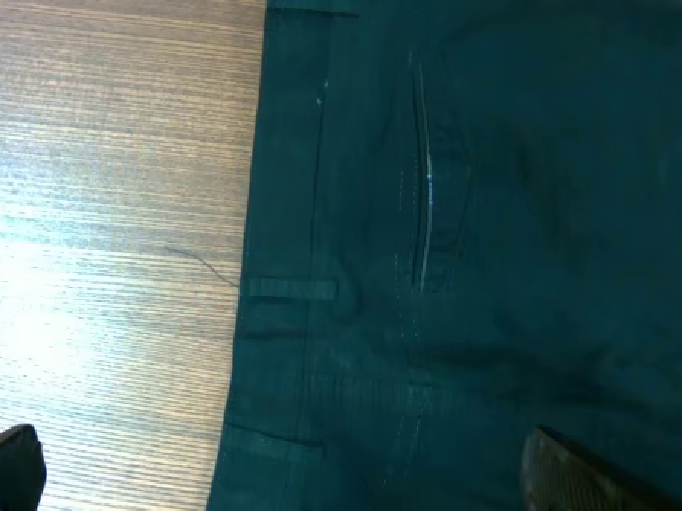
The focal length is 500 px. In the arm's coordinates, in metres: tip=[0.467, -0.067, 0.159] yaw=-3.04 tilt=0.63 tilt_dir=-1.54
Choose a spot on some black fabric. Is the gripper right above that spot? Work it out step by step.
Black fabric: pixel (510, 226)
Spot straight below the gripper: (267, 393)
Error right in the picture ≈ 0.130 m
Error up in the picture ≈ 0.089 m
Picture right, in the arm's axes = (cos(yaw), sin(yaw)) = (cos(-3.04), sin(-3.04)) = (-0.995, -0.101)
Picture up, in the arm's axes = (-sin(yaw), cos(yaw)) = (0.101, -0.995)
Move = error right × picture right + error up × picture up = 0.130 × (-0.995, -0.101) + 0.089 × (0.101, -0.995) = (-0.120, -0.102) m
Target = tip + move = (0.467, -0.067) + (-0.120, -0.102) = (0.347, -0.169) m
Distance to move = √((-0.120)² + (-0.102)²) = 0.157 m
Lined up (within 0.02 m)? 0.157 ≥ 0.02, so no
